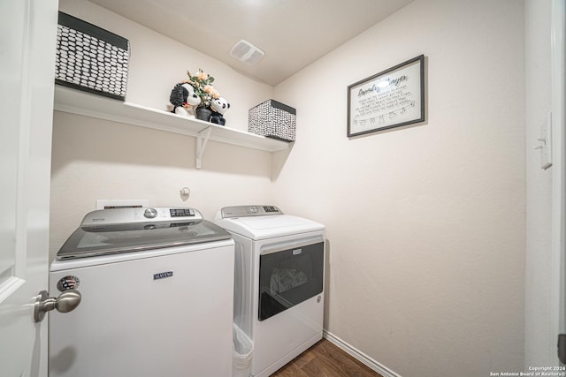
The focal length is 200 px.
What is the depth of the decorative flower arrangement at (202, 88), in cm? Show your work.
Edges: (188, 70), (209, 105)
Physical span ≈ 33.1 cm
Span in pixels = sqrt((209 - 188)^2 + (105 - 70)^2) = 41 px
Distance from the camera = focal length * physical span / span in pixels = 200 * 33.1 / 41 = 161.5 cm
